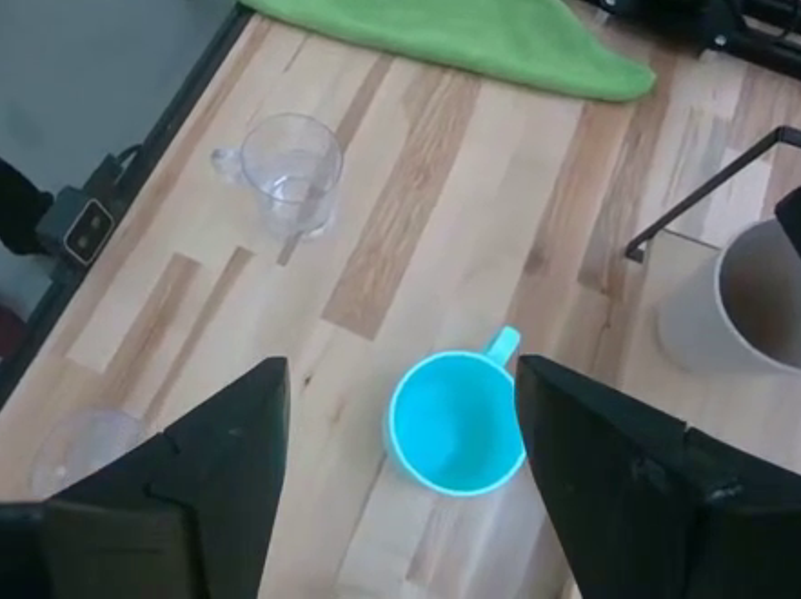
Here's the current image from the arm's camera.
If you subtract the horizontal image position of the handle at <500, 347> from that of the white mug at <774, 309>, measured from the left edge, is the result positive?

yes

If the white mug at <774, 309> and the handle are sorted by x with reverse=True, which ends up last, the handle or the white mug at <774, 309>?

the handle

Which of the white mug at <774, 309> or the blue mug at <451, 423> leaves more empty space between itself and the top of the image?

the blue mug

